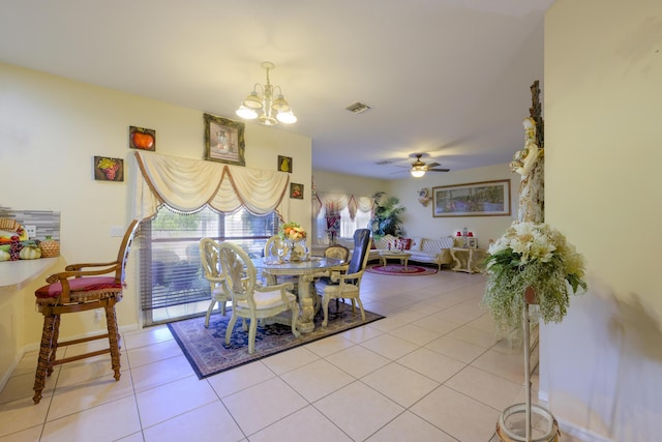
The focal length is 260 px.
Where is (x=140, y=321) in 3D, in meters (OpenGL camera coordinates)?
(-2.20, -1.16, -3.04)

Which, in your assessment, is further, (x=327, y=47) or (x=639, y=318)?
(x=327, y=47)

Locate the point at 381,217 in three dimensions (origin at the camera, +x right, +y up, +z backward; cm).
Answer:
(163, 10, -853)

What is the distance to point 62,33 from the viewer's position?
2002mm

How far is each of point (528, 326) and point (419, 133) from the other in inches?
143

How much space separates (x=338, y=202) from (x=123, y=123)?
18.0 feet

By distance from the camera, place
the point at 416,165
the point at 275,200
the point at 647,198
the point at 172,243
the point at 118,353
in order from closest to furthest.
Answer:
the point at 647,198 < the point at 118,353 < the point at 172,243 < the point at 275,200 < the point at 416,165

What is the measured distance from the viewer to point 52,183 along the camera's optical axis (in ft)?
8.50

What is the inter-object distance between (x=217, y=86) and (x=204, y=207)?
1.48 metres

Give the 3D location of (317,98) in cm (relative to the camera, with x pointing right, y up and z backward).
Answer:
(-16, 143, -308)

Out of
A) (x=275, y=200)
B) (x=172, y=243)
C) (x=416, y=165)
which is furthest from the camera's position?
(x=416, y=165)

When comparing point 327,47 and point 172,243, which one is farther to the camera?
point 172,243

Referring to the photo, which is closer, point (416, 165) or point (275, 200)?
point (275, 200)

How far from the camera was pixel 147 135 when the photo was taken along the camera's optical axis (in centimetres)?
306

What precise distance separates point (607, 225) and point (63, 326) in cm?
451

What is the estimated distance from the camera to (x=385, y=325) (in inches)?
124

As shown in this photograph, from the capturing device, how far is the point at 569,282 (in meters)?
1.19

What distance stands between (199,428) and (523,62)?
12.3 ft

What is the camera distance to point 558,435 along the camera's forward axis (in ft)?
4.24

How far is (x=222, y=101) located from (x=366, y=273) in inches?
189

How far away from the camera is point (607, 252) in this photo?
1384 millimetres

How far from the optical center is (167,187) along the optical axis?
10.2ft

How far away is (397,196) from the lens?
8750mm
